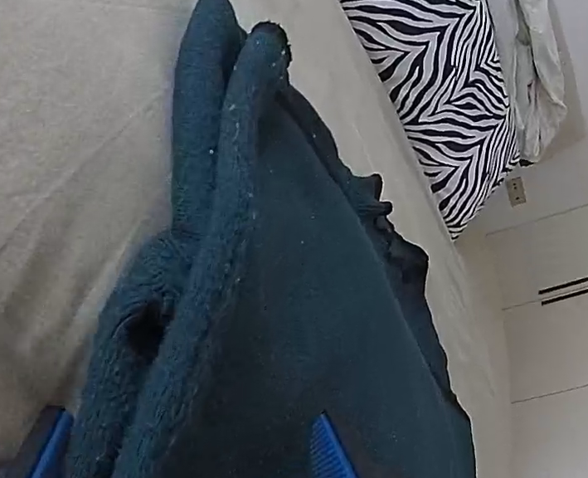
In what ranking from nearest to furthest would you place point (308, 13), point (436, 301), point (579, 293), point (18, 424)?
point (18, 424)
point (308, 13)
point (436, 301)
point (579, 293)

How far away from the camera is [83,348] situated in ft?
0.342

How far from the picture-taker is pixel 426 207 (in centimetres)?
69.4

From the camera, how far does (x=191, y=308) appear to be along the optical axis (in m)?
0.114

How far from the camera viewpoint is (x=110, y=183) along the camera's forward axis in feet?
0.414

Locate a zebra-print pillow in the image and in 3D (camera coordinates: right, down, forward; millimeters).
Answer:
(431, 42), at (227, -307, 743)

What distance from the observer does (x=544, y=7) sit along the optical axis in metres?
0.859

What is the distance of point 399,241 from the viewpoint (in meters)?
0.406

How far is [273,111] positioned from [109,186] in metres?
0.111

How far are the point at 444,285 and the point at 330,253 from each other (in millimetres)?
470

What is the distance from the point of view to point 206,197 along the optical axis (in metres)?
0.144

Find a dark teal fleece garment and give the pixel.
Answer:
[257, 374]

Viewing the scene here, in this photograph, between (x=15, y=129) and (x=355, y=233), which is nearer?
(x=15, y=129)

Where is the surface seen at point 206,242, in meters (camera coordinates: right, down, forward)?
(-0.022, 0.001, 0.129)

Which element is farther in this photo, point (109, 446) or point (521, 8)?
point (521, 8)

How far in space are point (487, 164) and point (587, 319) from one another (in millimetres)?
1582

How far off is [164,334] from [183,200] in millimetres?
45

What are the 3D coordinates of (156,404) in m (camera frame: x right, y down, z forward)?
(-0.028, 0.034, 0.099)

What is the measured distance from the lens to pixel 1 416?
8.0 cm
